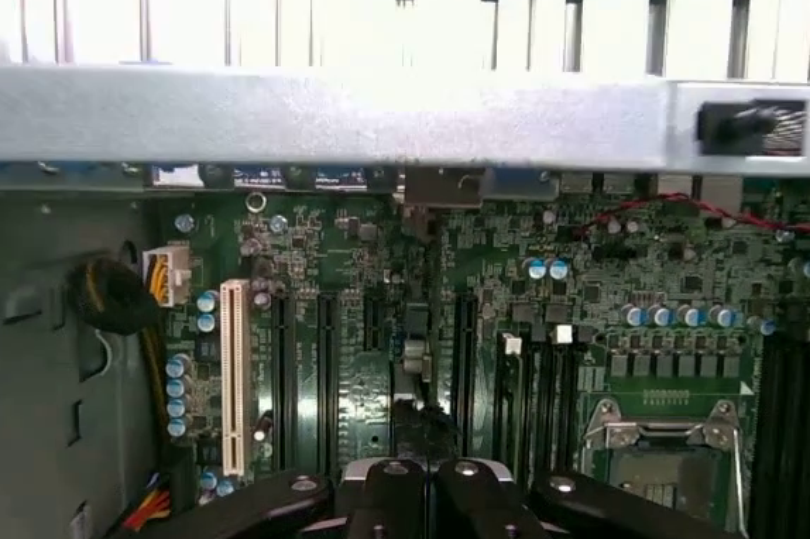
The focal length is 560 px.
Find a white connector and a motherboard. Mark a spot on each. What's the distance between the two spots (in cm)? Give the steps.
White connector: at (174, 285), depth ≈ 23.1 cm
Motherboard: at (584, 328), depth ≈ 23.6 cm
Difference in the image plane ≈ 17.4 cm
Depth difference = 23.6 - 23.1 = 0.5 cm
Distance = √(difference in the image plane² + depth difference²) = √(17.4² + 0.5²) = 17.4 cm
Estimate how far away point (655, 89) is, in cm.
9.6
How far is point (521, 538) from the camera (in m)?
0.082
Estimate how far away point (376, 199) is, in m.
0.248
